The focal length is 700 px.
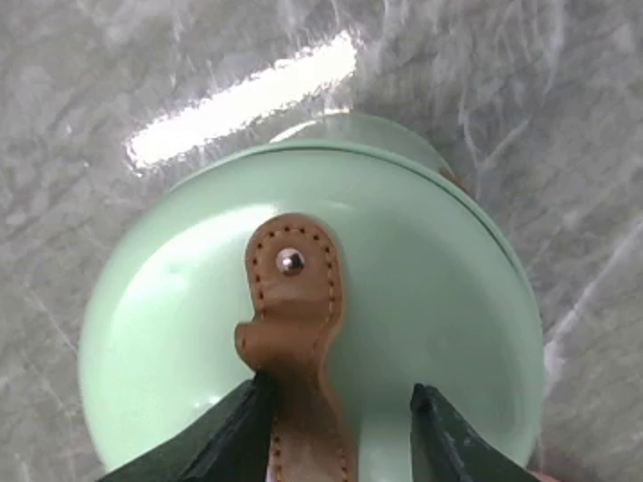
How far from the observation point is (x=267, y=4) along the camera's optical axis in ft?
0.961

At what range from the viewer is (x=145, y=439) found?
15.6 cm

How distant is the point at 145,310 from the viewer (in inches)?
5.97

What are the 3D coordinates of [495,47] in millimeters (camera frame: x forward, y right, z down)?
(288, 70, -78)

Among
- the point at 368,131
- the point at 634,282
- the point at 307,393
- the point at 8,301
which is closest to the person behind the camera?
the point at 307,393

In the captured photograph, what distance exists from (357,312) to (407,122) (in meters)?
0.167

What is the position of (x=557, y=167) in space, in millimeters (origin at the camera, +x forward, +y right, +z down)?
(296, 100, -31)

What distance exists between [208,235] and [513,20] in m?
0.191

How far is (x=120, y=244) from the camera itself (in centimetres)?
16.0

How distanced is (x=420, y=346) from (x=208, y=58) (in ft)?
0.631

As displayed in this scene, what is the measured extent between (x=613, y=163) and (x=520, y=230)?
0.047 m

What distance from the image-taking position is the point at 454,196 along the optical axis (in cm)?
15.3

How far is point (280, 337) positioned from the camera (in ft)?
0.466

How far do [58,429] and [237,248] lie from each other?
247 mm

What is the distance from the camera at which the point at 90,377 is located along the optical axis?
0.522 ft

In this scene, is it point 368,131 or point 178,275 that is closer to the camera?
point 178,275

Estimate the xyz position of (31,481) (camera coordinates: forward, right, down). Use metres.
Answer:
(0.354, -0.148, 0.122)

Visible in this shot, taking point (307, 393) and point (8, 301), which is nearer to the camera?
point (307, 393)

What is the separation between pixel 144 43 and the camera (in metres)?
0.301

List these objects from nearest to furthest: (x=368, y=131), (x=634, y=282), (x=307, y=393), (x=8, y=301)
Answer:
(x=307, y=393) → (x=368, y=131) → (x=634, y=282) → (x=8, y=301)

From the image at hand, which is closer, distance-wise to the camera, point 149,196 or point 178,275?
point 178,275

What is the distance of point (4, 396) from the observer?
0.344 m
